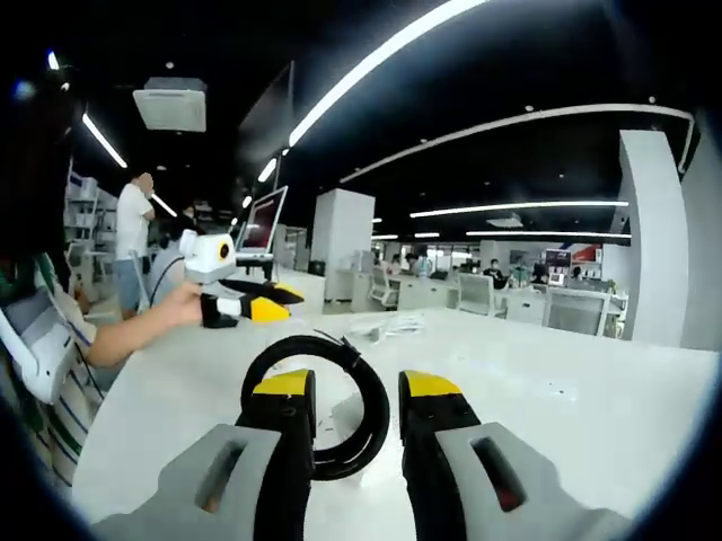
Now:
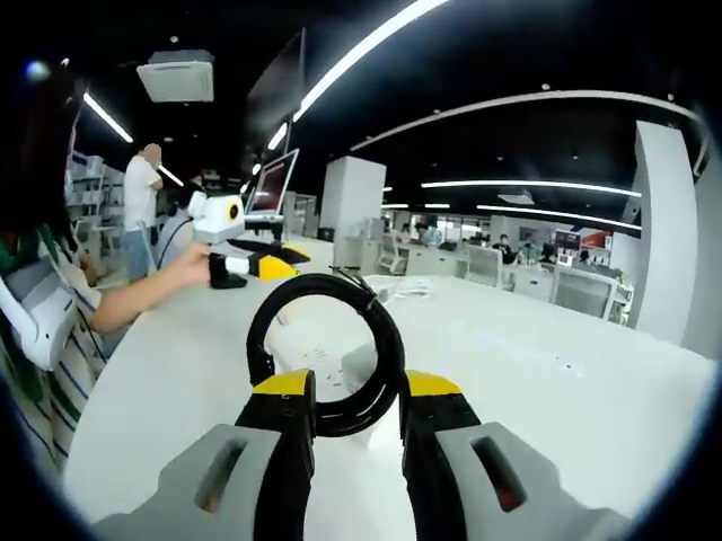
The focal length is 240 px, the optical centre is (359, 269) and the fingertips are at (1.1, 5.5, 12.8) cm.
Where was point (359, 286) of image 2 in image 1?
[343, 347]
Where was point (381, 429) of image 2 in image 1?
[371, 472]
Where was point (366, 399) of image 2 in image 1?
[355, 446]
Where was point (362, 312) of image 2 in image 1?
[348, 370]
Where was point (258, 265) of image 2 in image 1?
[250, 306]
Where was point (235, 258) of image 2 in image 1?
[226, 299]
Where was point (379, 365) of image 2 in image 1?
[369, 417]
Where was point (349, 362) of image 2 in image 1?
[339, 410]
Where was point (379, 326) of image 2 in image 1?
[365, 380]
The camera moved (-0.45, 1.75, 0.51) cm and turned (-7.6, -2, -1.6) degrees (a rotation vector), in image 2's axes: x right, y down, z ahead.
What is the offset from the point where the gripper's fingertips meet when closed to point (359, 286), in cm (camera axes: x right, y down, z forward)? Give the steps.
In image 1: (343, 347)
Lens distortion: too large to triangulate
Depth ≈ 14.4 cm
Right of the camera = (x − centre x) × depth / focal length = (359 − 359) × 14.4 / 240 = 0.0 cm
Down from the camera = (y − centre y) × depth / focal length = (286 − 269) × 14.4 / 240 = 1.0 cm
Offset = (right, down, depth) − fingertips = (0.0, 1.0, 14.4) − (1.1, 5.5, 12.8) = (-1.1, -4.5, 1.6) cm
Between the fingers? no
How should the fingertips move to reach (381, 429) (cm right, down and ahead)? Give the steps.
In image 1: (371, 472)
Lens distortion: too large to triangulate
Depth ≈ 17.7 cm
Right of the camera ≈ 1.9 cm
Down from the camera ≈ 14.1 cm
Offset = (right, down, depth) − fingertips = (1.9, 14.1, 17.7) − (1.1, 5.5, 12.8) = (0.8, 8.6, 4.9) cm
Between the fingers? no
